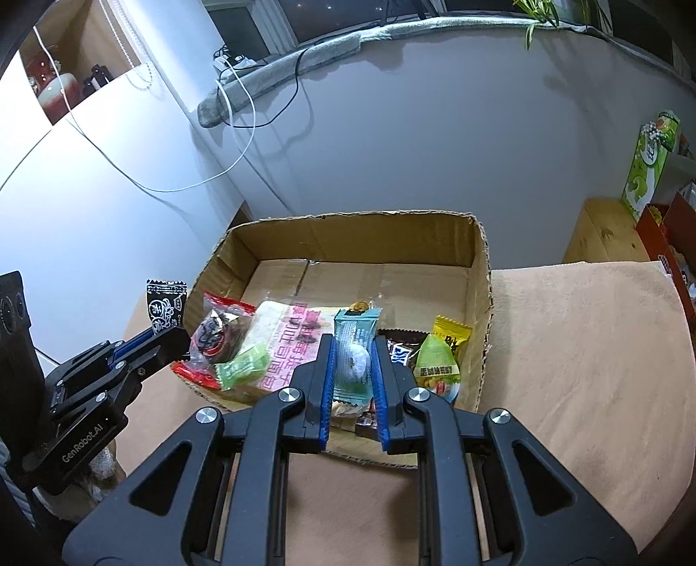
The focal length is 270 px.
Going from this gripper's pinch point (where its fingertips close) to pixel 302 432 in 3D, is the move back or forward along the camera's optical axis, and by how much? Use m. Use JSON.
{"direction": "back", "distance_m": 0.064}

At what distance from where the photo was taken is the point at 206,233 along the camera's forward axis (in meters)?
0.609

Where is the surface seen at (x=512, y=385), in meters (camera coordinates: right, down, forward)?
(0.121, 0.083, 0.161)

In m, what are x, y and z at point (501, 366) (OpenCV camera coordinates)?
(0.116, 0.070, 0.173)

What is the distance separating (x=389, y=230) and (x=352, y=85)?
1.303 feet

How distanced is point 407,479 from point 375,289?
16.5 centimetres

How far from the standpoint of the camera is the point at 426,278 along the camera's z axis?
0.231 metres

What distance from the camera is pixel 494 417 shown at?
6.4 cm

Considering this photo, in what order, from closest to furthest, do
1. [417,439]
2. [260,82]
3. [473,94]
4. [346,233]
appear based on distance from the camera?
1. [417,439]
2. [346,233]
3. [473,94]
4. [260,82]

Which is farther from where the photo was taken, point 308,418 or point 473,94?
point 473,94

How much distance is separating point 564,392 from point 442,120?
514mm

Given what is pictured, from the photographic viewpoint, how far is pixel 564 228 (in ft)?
1.907

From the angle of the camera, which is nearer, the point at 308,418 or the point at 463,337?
the point at 308,418

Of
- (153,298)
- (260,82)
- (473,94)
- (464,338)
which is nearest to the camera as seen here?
(153,298)

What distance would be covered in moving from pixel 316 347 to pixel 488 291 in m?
0.122

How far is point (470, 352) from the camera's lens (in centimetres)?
16.5

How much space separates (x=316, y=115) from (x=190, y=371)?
1.741ft

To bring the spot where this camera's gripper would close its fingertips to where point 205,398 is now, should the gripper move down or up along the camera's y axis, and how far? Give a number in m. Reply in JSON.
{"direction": "down", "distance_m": 0.056}

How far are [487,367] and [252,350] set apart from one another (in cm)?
18.3

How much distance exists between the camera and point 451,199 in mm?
612

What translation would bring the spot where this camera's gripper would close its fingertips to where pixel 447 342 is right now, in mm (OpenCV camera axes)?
(68, 11, 47)

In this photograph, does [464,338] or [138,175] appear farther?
[138,175]

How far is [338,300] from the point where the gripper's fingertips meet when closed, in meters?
0.124

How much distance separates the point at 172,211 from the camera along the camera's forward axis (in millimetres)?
505

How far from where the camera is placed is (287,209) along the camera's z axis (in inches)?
29.52

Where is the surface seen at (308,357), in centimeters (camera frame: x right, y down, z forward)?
(-3.0, 5.8, 18.2)

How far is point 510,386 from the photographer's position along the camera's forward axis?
16.1cm
